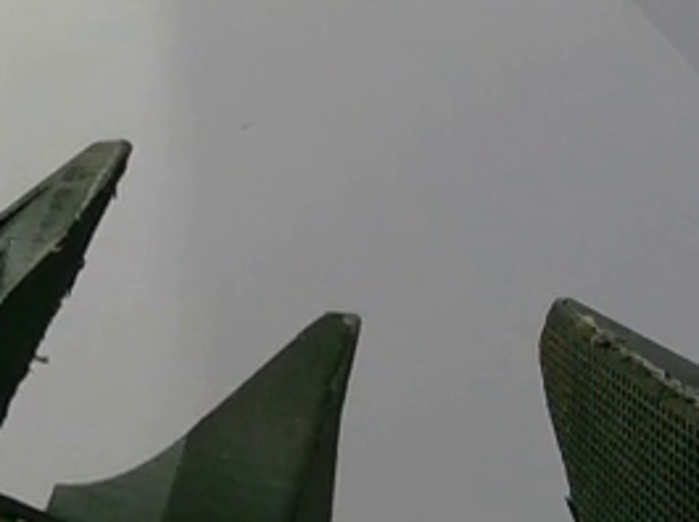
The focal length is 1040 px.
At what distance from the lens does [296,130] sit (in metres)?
0.743

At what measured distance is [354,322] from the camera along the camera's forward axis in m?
0.296

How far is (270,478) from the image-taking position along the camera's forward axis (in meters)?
0.285

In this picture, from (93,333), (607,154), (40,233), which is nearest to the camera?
(40,233)

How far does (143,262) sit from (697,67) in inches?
16.74

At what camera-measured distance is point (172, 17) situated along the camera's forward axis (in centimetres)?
74.8

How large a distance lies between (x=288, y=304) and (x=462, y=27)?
9.63 inches

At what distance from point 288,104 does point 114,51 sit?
13.3 centimetres

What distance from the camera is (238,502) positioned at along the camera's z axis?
0.287 m

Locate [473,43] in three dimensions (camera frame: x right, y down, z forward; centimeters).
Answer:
(9.0, -16.1, 77.1)

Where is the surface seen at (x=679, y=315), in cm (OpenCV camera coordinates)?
(22.6, 3.6, 74.8)

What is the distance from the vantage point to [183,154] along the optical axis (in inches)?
28.75

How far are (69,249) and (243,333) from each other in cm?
49.7

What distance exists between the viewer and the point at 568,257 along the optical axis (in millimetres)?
747

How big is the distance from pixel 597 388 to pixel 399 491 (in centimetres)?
58.4

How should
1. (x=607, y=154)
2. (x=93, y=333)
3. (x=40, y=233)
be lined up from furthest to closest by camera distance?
(x=607, y=154), (x=93, y=333), (x=40, y=233)

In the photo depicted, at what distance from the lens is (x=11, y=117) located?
0.721 m

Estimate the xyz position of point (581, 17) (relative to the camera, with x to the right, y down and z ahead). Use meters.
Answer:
(0.172, -0.183, 0.784)

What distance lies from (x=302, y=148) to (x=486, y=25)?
0.169m

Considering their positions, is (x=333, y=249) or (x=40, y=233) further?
(x=333, y=249)

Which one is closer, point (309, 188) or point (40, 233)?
point (40, 233)

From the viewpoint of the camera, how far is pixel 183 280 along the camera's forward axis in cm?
71.4

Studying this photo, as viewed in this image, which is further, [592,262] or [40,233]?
[592,262]
